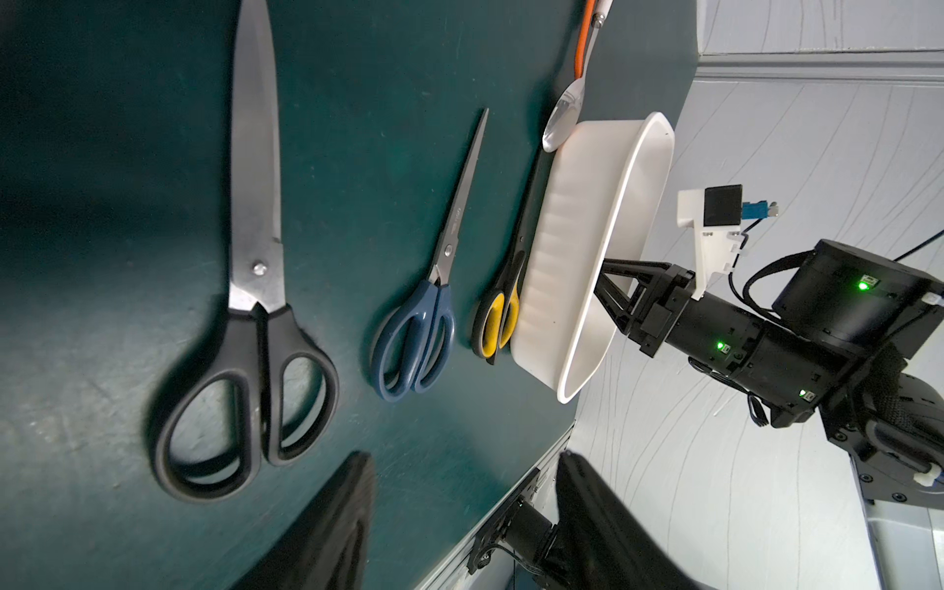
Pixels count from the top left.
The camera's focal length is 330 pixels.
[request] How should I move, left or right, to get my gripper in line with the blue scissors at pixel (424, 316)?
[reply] Left
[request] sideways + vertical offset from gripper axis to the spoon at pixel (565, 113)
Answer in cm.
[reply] Right by 7.3 centimeters, up by 8.4 centimeters
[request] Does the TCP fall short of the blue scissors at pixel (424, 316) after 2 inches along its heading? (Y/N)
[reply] Y
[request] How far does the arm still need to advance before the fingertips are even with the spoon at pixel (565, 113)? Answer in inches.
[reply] 8.3 inches
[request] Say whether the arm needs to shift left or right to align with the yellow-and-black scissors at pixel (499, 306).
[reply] Right
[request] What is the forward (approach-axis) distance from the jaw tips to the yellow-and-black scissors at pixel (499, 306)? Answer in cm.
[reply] 16.5 centimeters
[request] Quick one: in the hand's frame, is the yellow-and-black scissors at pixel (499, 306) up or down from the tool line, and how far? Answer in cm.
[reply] Down by 4.3 centimeters
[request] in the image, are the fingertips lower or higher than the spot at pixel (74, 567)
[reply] Higher
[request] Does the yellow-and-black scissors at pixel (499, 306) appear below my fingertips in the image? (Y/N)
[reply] N
